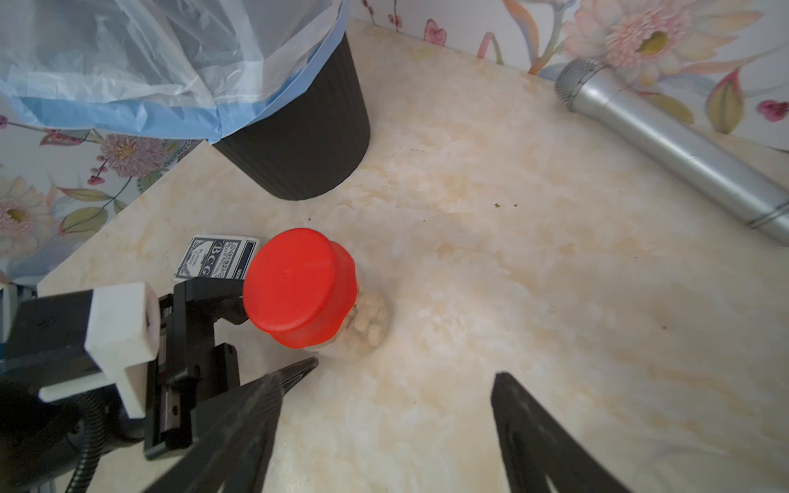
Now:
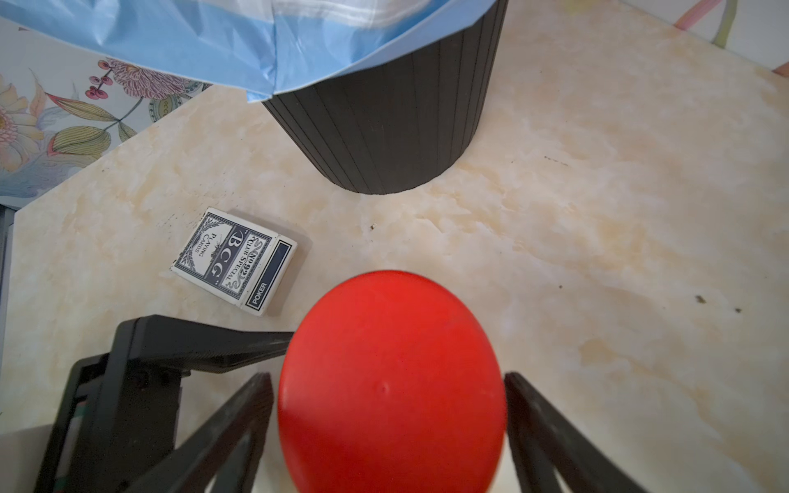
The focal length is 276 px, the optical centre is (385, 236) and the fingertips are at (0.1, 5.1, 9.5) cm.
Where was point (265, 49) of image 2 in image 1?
[214, 120]
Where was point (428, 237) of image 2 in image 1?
[345, 215]
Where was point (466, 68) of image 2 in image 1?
[331, 109]
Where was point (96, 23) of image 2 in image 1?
[137, 123]
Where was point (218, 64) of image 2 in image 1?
[193, 130]
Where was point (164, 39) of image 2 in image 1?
[168, 125]
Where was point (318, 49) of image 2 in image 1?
[239, 115]
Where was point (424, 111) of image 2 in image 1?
[314, 136]
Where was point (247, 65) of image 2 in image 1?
[207, 128]
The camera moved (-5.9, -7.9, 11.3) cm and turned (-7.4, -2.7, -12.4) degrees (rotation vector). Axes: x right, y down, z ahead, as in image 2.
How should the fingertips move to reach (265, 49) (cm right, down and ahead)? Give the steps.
Match in image 1: (214, 120)
Lens distortion: small, but non-square pixels can throw off triangulation
Depth: about 10.2 cm
Right of the camera: about -4.4 cm
Down from the camera: about -6.4 cm
Offset = (right, down, depth) - fingertips = (-4.4, -6.4, 10.2) - (0.1, 5.1, 9.5) = (-4.5, -11.5, 0.7) cm
Between the fingers? no
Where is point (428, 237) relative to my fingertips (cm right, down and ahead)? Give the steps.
Match in image 1: (345, 215)
Lens distortion: small
Without the rotation = (345, 215) rotated by (7.4, 2.7, 12.4) degrees = (367, 172)
Shift in y = 172 - 237 = -65 px
Pixels from centre = 172 - 236 = -64 px
Depth = (focal length * move down - pixels from centre * move ahead) / shift = (276 * (-7.9) - (-64) * 11.3) / (-65) = (-2180.4 - (-723.2)) / (-65) = -1457.2 / (-65) = 22.4 cm
Right of the camera = (x - centre x) * depth / focal length = (428 - 385) * 22.4 / 276 = 3.5 cm
Down from the camera = (y - centre y) * depth / focal length = (237 - 236) * 22.4 / 276 = 0.1 cm
Offset = (right, down, depth) - fingertips = (3.5, 0.1, 22.4) - (0.1, 5.1, 9.5) = (3.4, -5.0, 12.9) cm
Between the fingers? no
